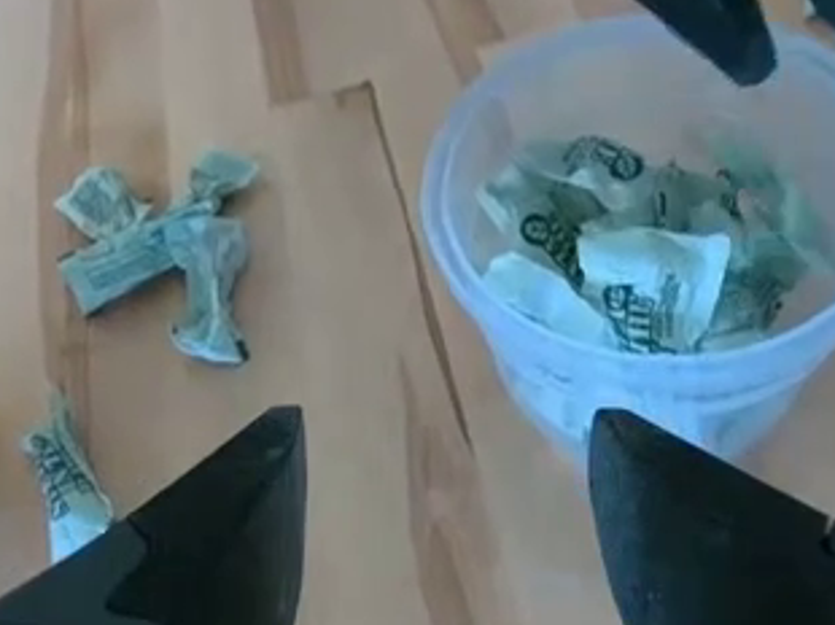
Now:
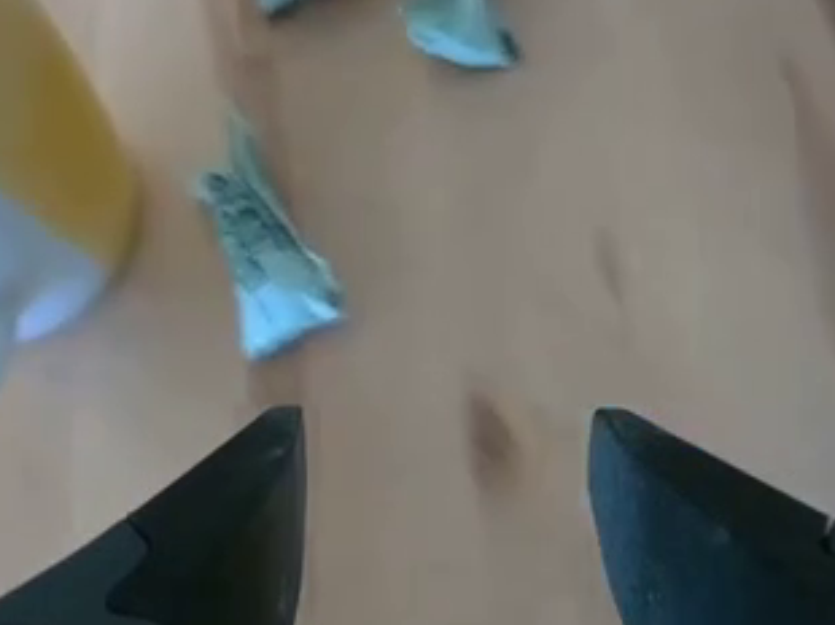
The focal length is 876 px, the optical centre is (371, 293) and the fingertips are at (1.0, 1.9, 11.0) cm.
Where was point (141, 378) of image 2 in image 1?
out of view
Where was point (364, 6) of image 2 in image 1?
[152, 314]
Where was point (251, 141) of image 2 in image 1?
[67, 413]
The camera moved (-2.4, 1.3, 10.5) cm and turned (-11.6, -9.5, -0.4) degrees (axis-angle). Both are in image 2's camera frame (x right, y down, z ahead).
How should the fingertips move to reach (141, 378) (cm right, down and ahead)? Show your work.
In image 1: out of view, so can't triangulate
Estimated depth ≈ 19.2 cm
Right of the camera = (x - centre x) * depth / focal length = (141 - 371) * 19.2 / 876 = -5.0 cm
Down from the camera = (y - centre y) * depth / focal length = (378 - 293) * 19.2 / 876 = 1.9 cm
Offset = (right, down, depth) - fingertips = (-5.0, 1.9, 19.2) - (1.0, 1.9, 11.0) = (-6.0, 0.0, 8.2) cm
Would the fingertips close on that exact spot? no
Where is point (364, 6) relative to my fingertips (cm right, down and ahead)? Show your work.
In image 1: (152, 314)
Lens distortion: small
Without the rotation = (152, 314) rotated by (11.6, 9.5, 0.4) degrees = (300, 135)
Shift in y = 135 - 6 = 129 px
Pixels from centre = 135 - 293 = -158 px
Depth = (focal length * move down - pixels from centre * move ahead) / shift = (876 * 1.3 - (-158) * 10.5) / 129 = (1138.8 - (-1659)) / 129 = 2797.8 / 129 = 21.7 cm
Right of the camera = (x - centre x) * depth / focal length = (364 - 371) * 21.7 / 876 = -0.2 cm
Down from the camera = (y - centre y) * depth / focal length = (6 - 293) * 21.7 / 876 = -7.1 cm
Offset = (right, down, depth) - fingertips = (-0.2, -7.1, 21.7) - (1.0, 1.9, 11.0) = (-1.2, -9.0, 10.7) cm
Would the fingertips close on that exact spot? no
